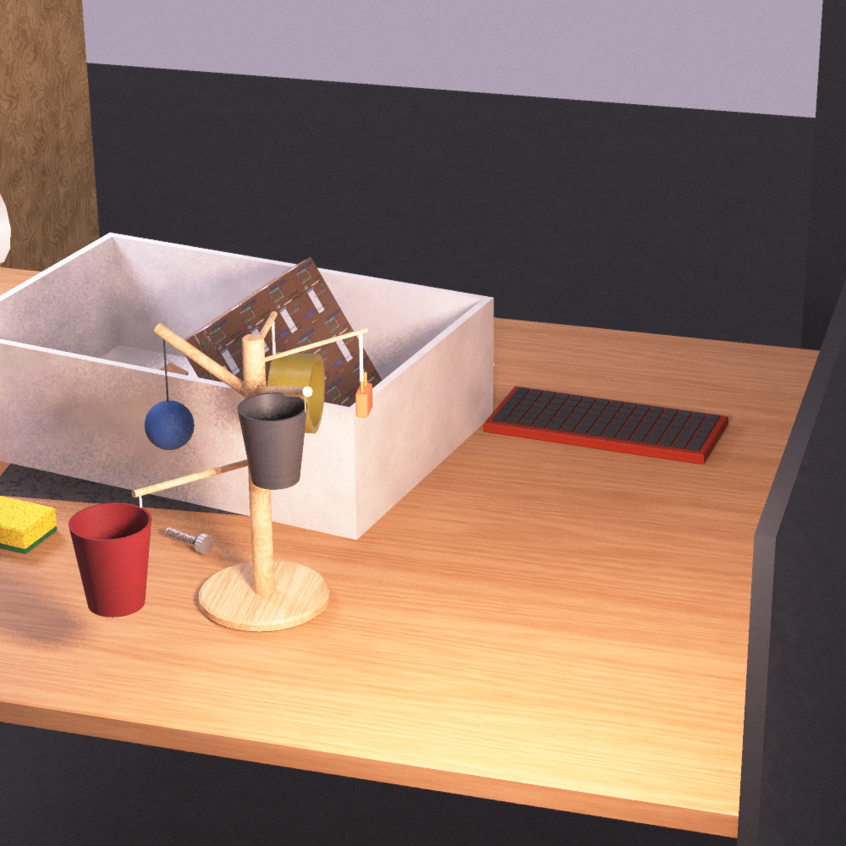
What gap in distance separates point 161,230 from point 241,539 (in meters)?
3.633

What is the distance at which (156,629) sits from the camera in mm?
2621

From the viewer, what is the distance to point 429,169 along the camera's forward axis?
679.8 centimetres

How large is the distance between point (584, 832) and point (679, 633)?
123.9cm

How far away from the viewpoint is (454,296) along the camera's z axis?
3.079 m

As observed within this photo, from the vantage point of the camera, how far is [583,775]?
2.344m

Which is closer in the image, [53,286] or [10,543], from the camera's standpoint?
[10,543]

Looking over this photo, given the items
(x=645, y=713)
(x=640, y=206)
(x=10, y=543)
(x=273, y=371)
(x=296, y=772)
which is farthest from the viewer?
(x=640, y=206)

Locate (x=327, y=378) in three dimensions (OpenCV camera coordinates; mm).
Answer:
(-126, -59, 3061)

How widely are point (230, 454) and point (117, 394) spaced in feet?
0.552

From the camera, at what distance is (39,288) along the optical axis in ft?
10.337

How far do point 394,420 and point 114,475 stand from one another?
0.375 metres

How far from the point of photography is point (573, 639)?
259.1 centimetres

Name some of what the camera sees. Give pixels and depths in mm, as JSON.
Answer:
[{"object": "bolt", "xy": [199, 541], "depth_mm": 2770}, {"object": "plug", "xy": [364, 398], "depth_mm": 2580}]

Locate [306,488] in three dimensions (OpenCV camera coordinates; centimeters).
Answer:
(-14.1, 8.0, 281.5)

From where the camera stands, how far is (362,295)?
314.3 centimetres

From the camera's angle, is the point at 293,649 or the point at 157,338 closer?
the point at 293,649

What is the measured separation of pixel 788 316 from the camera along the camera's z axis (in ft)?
18.839
